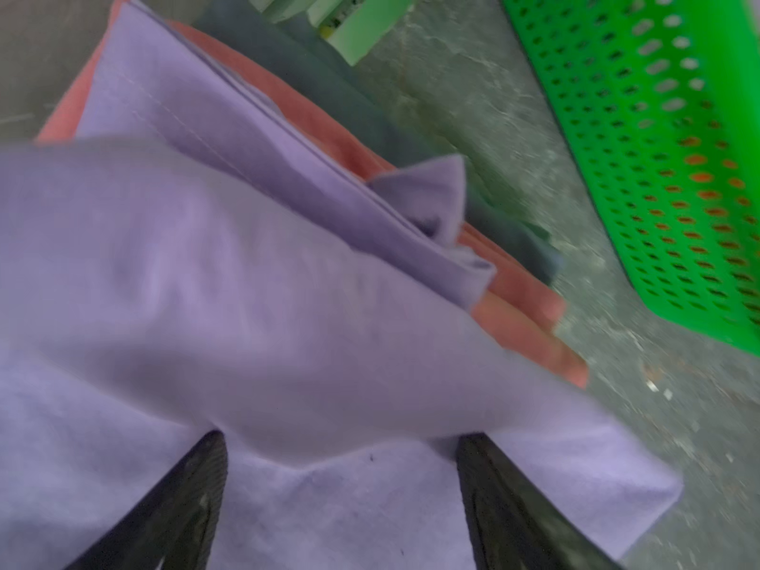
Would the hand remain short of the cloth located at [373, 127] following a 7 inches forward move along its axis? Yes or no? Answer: no
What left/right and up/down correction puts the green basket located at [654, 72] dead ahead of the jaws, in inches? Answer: right by 4.8 inches / up by 3.8 inches
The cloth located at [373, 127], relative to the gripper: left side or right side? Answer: right
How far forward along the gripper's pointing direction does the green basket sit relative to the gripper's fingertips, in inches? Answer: 3.1 inches
